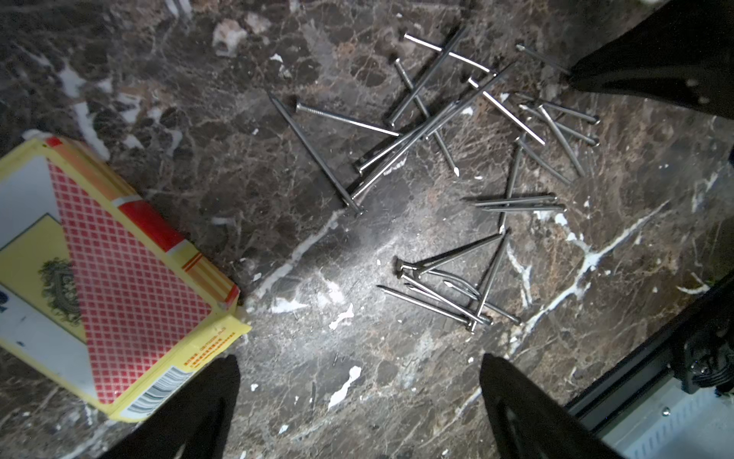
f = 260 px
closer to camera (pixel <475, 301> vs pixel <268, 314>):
pixel <268, 314>
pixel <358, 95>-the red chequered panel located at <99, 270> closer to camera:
the red chequered panel located at <99, 270>
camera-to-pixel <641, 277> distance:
24 centimeters
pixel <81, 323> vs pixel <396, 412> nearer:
pixel <81, 323>
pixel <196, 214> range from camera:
13 centimeters
